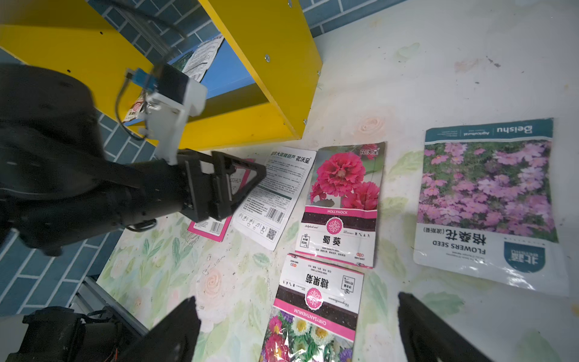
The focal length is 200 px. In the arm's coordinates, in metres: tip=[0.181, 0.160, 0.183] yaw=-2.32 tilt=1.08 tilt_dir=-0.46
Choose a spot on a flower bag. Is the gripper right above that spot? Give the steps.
Flower bag: pixel (487, 233)
Where the gripper would land: (368, 313)
Gap right in the image ≈ 0.127 m
Gap up in the image ≈ 0.063 m
Image right, in the arm's axes = (cos(yaw), sin(yaw)) = (cos(-2.32), sin(-2.32)) = (-0.681, -0.732)
Image up, in the arm's axes = (-sin(yaw), cos(yaw)) = (0.732, -0.681)
Move = gap right * image right + gap up * image up = 0.127 * (-0.681, -0.732) + 0.063 * (0.732, -0.681) = (-0.040, -0.136) m
Goal = tip + move = (0.181, 0.160) + (-0.040, -0.136) = (0.141, 0.024) m
Distance to move = sqrt((-0.040)^2 + (-0.136)^2) = 0.142 m
Lined up (within 0.02 m)? 0.142 >= 0.02, so no
